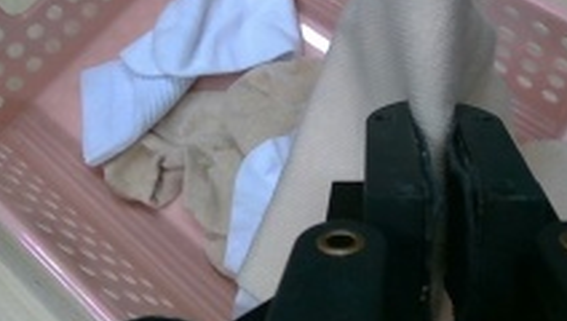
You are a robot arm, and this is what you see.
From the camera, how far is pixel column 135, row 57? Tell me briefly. Pixel column 135, row 57 is at a depth of 0.348m.
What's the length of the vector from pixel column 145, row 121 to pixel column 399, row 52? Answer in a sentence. As the crow flies, pixel column 145, row 121 to pixel column 399, row 52 is 0.234m.
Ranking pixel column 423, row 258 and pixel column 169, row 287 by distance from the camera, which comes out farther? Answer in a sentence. Comparing pixel column 423, row 258 with pixel column 169, row 287, the object at greater depth is pixel column 169, row 287.
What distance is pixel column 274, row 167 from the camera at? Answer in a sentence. The estimated depth of pixel column 274, row 167 from the camera is 0.297m.
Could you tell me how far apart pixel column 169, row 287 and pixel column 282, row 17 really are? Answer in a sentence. The distance separating pixel column 169, row 287 and pixel column 282, row 17 is roughly 0.161m.
